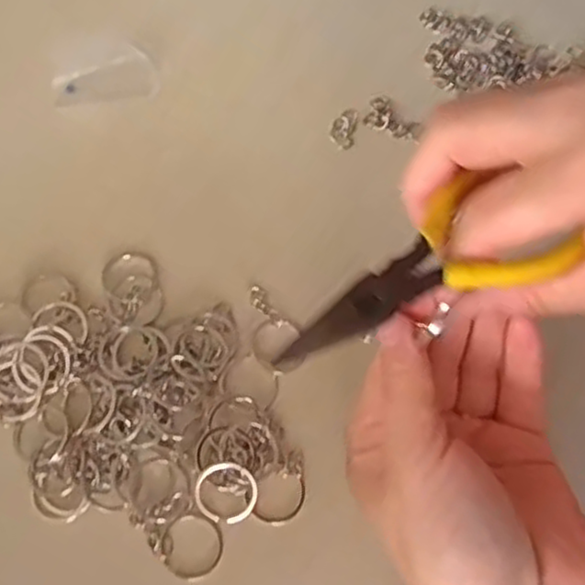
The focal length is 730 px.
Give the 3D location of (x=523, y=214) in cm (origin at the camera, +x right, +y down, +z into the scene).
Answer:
(6.7, -2.2, 21.4)

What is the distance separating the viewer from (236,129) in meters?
0.35

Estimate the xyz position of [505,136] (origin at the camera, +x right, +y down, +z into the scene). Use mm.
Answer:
(63, -46, 219)

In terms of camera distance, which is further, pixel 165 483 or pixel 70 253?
pixel 70 253

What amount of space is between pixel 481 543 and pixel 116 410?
5.90 inches

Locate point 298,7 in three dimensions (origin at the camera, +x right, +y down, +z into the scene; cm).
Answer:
(0.3, -14.7, 37.8)

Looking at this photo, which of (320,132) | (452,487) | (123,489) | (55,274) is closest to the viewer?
(452,487)

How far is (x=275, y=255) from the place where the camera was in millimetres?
330

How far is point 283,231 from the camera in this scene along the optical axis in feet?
1.09

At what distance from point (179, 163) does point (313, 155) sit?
63 millimetres

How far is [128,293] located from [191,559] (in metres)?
0.11

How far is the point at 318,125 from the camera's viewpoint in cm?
35.4

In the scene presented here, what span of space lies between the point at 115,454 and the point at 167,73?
0.601ft

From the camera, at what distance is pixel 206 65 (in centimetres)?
35.8

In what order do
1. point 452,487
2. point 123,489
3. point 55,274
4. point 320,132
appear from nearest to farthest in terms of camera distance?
point 452,487 → point 123,489 → point 55,274 → point 320,132

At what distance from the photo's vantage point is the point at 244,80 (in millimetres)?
358

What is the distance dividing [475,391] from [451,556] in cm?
7.2

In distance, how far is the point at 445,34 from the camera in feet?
1.22

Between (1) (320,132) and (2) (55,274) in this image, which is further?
(1) (320,132)

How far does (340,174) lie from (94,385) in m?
0.15

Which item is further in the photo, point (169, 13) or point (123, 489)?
point (169, 13)

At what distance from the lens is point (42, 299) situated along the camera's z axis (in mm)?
311

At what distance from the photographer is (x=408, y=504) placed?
0.773ft
